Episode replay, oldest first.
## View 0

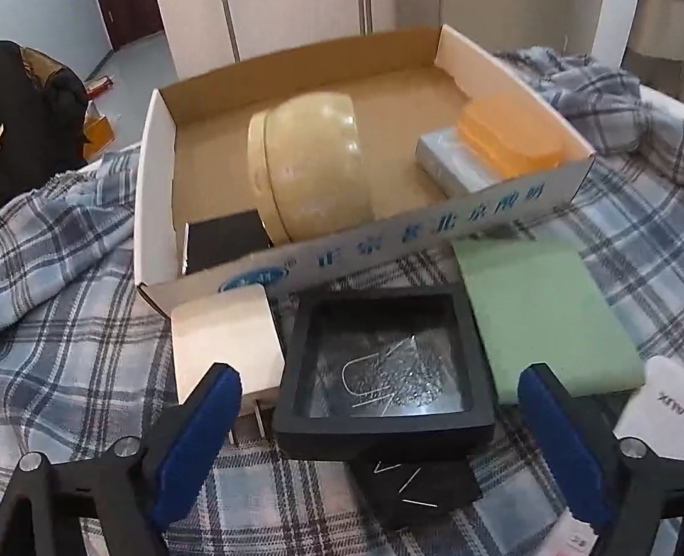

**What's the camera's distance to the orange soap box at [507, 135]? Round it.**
approx. 18cm

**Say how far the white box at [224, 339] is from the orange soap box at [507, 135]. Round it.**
approx. 17cm

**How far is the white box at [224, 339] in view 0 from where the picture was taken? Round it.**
approx. 15cm

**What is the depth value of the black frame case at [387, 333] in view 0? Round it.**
approx. 15cm

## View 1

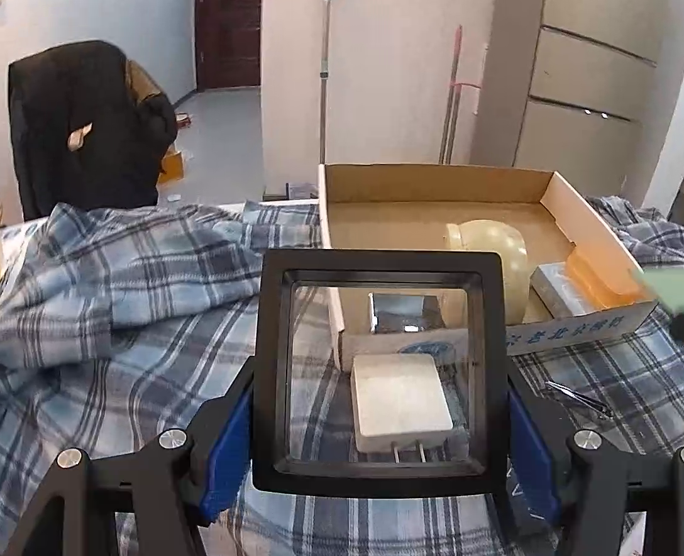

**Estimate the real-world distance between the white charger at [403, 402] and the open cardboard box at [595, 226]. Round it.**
approx. 24cm

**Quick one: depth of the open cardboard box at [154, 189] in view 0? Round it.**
approx. 19cm

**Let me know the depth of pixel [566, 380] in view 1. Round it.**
approx. 21cm

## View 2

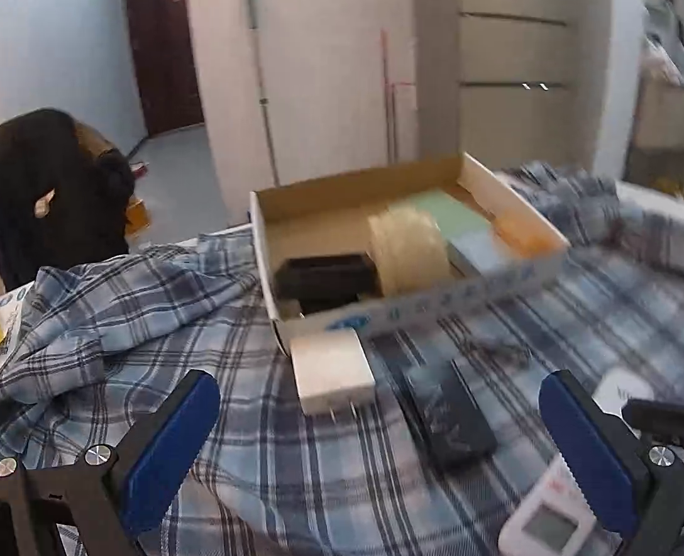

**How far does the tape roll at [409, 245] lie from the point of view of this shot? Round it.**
approx. 25cm

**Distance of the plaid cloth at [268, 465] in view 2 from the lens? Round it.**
approx. 20cm

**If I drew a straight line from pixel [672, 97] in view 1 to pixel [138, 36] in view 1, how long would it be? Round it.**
approx. 340cm

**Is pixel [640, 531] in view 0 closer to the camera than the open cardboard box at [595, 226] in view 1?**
yes

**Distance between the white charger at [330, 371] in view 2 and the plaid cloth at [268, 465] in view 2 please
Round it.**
approx. 7cm

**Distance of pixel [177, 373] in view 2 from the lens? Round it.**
approx. 26cm

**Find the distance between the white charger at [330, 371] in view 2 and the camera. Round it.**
approx. 23cm

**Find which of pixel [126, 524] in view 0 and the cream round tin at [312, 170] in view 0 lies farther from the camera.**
the cream round tin at [312, 170] in view 0

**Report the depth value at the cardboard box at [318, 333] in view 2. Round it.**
approx. 25cm

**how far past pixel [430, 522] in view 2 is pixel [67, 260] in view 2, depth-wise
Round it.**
approx. 97cm

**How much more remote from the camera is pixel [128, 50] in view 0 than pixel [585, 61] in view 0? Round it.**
approx. 263cm

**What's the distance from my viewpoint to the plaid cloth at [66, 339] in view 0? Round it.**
approx. 18cm

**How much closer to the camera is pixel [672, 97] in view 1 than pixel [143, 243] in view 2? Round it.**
89cm

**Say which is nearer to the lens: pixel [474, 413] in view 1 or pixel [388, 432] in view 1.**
pixel [474, 413] in view 1

